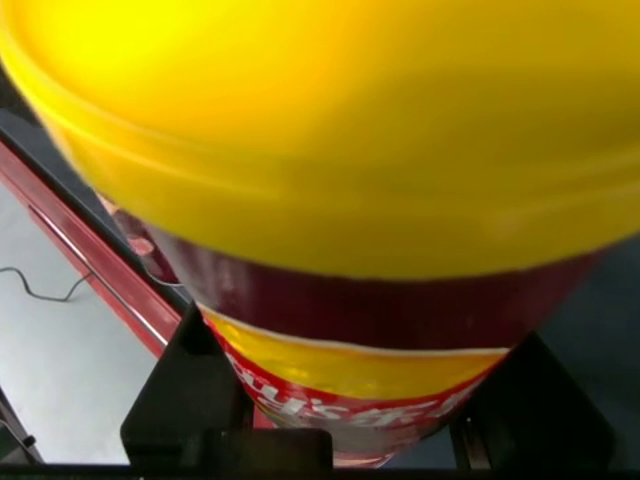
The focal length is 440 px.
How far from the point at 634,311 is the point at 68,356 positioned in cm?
134.1

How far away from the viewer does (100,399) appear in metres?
1.148

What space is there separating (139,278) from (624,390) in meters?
0.327

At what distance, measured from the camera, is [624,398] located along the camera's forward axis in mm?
261

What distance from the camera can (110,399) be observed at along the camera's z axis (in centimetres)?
114.5

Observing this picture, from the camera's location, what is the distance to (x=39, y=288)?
1.331 metres

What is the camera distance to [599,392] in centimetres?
26.3

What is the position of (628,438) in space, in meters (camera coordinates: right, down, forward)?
(0.172, 0.111, 0.248)

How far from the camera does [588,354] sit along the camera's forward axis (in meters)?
0.276

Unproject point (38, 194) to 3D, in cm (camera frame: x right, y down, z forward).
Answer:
(-26.0, -4.2, 39.2)

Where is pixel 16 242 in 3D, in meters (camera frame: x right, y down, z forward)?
(-1.019, 0.007, 1.426)

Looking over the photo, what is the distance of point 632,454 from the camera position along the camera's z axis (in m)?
0.245

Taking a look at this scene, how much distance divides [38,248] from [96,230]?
1.300 meters

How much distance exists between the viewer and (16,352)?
1.238 m

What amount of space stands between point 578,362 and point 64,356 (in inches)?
52.20

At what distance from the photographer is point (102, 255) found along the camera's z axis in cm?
34.2

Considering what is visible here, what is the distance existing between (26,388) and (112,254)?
1.144m
